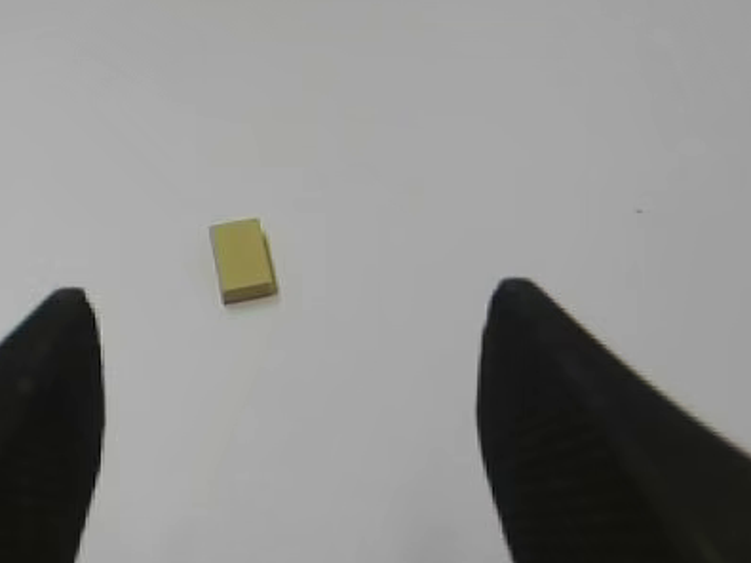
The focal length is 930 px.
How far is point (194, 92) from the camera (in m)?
0.443
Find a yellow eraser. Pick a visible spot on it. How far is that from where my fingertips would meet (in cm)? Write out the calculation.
Where the fingertips would meet: at (297, 357), depth ≈ 12.1 cm
Yellow eraser: at (240, 246), depth ≈ 37.9 cm
Forward = object depth − fingertip depth = 37.9 − 12.1 = 25.8 cm
Right of the fingertips ≈ -2.6 cm
Down from the fingertips ≈ 0.9 cm
Total distance = √(forward² + right² + down²) = √(25.8² + (-2.6)² + 0.9²) = 25.9 cm
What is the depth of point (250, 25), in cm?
47.1
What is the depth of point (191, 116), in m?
0.434
